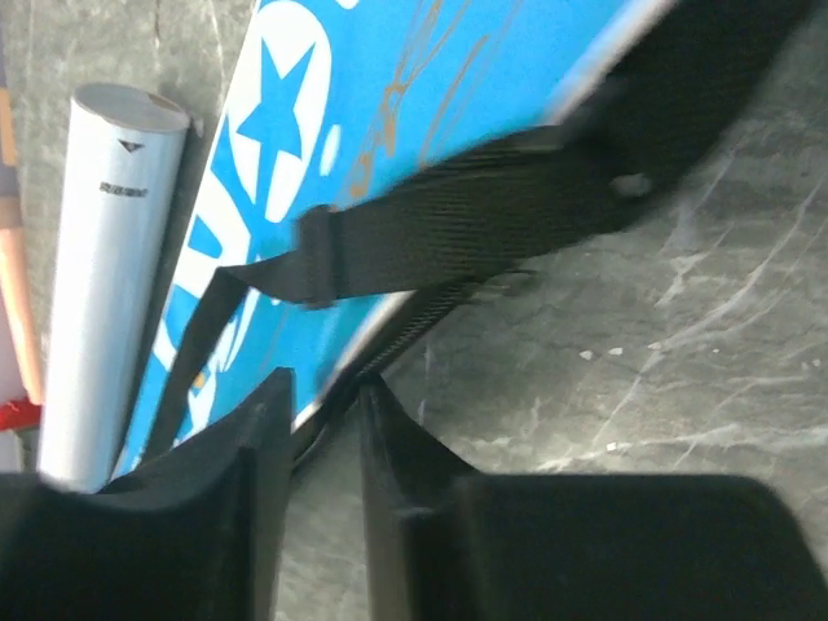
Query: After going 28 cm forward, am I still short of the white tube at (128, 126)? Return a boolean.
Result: false
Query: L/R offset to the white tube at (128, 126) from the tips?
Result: left by 11.5 cm
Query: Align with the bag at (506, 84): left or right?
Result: right
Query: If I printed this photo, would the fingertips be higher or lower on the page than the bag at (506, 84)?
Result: lower
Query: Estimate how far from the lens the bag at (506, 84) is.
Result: 18.0 cm
